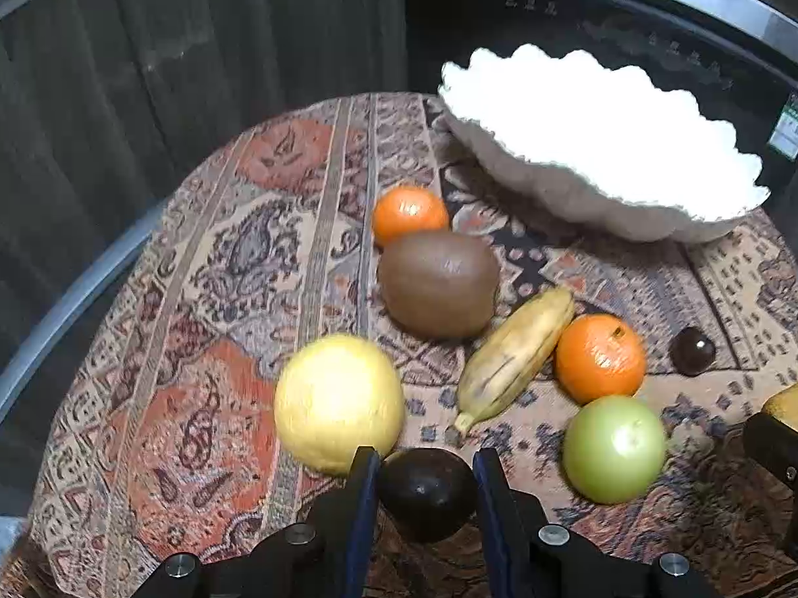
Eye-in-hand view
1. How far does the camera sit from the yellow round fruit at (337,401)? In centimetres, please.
Approximately 15.0 centimetres.
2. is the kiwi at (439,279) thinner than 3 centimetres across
Nope.
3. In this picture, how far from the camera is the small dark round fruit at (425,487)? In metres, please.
Approximately 0.104 metres.
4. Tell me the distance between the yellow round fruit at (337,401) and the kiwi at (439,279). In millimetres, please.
Approximately 76 millimetres.
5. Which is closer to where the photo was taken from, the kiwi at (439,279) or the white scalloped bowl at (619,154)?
The kiwi.
